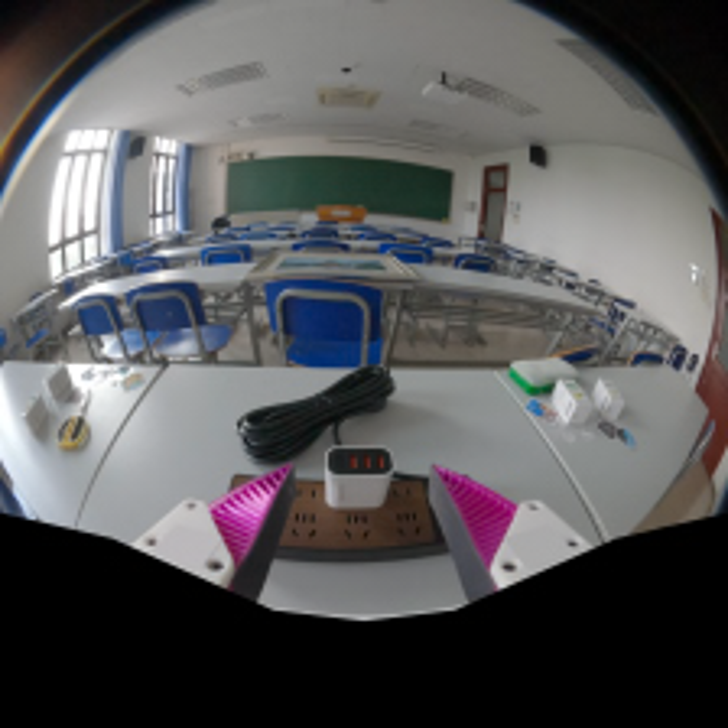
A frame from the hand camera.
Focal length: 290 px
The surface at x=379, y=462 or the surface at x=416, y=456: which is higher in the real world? surface at x=379, y=462
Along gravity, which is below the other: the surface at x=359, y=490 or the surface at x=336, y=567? surface at x=336, y=567
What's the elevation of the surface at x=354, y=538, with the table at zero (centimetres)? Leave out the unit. 3.3
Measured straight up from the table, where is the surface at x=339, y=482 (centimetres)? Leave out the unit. 7.6
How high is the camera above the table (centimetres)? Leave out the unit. 24.7
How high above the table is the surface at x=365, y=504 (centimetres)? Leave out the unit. 3.8
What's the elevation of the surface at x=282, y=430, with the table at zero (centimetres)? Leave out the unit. 3.7
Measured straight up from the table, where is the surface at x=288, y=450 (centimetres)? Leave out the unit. 1.8
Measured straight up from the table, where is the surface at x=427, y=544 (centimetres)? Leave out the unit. 3.0
